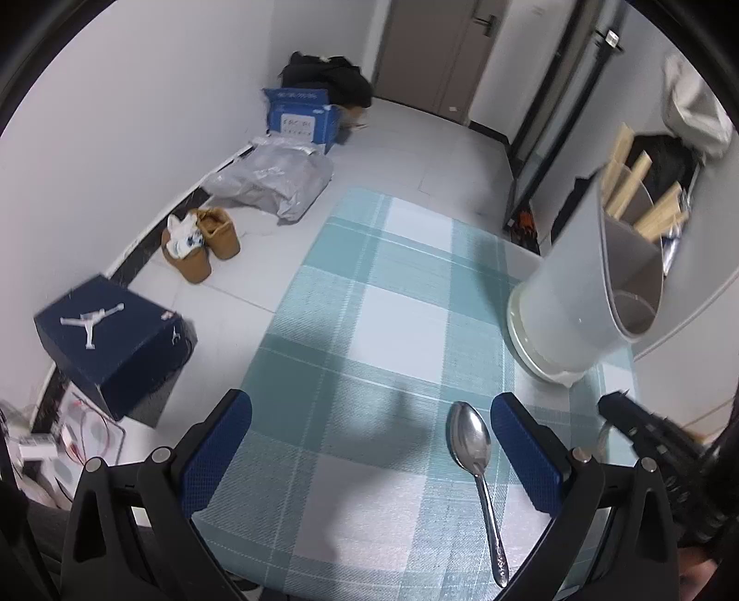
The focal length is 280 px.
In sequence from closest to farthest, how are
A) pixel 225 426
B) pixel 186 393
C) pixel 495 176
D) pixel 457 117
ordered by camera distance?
pixel 225 426
pixel 186 393
pixel 495 176
pixel 457 117

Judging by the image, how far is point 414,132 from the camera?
1547 mm

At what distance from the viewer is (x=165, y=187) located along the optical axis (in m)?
0.651

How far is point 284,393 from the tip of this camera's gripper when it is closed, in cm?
8.0

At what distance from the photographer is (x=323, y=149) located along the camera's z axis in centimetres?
111.4

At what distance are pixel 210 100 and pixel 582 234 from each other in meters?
1.046

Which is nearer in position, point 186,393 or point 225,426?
point 225,426

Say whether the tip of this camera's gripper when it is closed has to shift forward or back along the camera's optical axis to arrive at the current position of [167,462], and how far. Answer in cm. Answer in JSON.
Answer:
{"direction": "back", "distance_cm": 7.3}

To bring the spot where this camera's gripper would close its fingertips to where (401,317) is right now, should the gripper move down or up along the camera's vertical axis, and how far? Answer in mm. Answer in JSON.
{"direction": "up", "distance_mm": 33}

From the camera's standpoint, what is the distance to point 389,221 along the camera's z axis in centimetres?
29.6

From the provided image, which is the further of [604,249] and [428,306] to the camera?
[428,306]

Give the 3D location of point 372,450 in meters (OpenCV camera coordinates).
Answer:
(0.003, 0.090, 0.176)

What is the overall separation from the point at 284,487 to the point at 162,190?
91.1 cm

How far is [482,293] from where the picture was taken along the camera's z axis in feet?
0.882

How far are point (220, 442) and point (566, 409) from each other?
283 mm

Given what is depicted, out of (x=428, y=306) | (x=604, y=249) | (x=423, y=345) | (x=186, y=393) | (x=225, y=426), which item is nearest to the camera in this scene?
(x=225, y=426)

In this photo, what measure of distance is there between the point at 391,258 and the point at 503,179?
1.609 meters

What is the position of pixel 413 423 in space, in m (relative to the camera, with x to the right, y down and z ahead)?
(0.031, 0.076, 0.190)

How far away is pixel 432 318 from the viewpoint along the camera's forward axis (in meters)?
0.241

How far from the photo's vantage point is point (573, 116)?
584mm

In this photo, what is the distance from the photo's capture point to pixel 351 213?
29.1 centimetres

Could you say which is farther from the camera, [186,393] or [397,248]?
[186,393]

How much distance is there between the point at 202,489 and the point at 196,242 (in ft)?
2.395

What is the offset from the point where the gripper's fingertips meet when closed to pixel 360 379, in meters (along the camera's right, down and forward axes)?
(-0.006, 0.011, 0.070)

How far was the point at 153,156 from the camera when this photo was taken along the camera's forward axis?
1.775 feet

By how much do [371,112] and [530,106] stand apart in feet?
3.887

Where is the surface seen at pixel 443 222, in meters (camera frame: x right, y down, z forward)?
(0.088, -0.109, 0.315)
